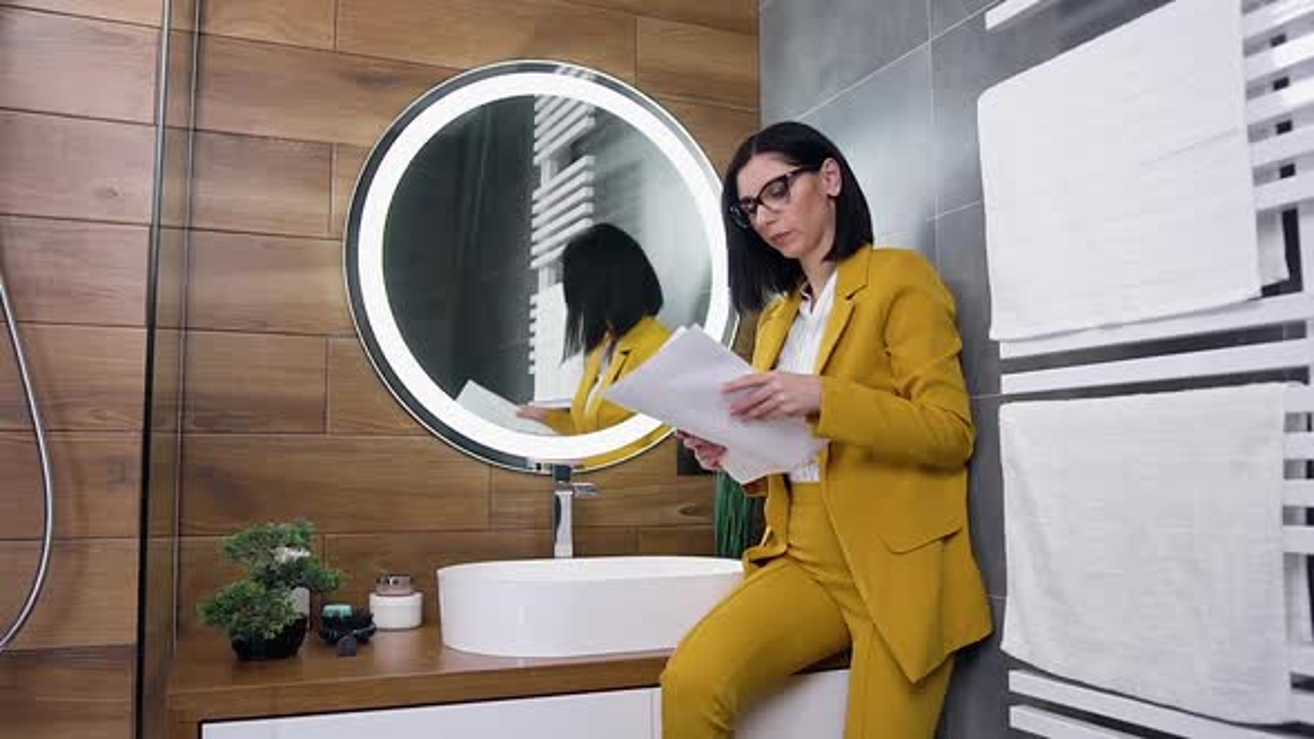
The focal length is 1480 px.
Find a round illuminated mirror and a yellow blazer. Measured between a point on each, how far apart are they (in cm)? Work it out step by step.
Round illuminated mirror: pixel (533, 259), depth: about 279.7 cm
Yellow blazer: pixel (891, 450), depth: about 215.7 cm
Difference in the image plane: about 66.1 cm
Depth difference = 279.7 - 215.7 = 64.0 cm
Distance = sqrt(difference in the image plane^2 + depth difference^2) = sqrt(66.1^2 + 64.0^2) = 92.0 cm
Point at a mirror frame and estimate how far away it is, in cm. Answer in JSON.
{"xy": [375, 225], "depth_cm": 267.4}
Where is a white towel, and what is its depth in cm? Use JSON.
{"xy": [1152, 546], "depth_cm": 196.3}
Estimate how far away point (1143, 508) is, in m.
1.974
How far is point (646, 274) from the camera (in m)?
2.894
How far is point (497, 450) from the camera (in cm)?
271.9
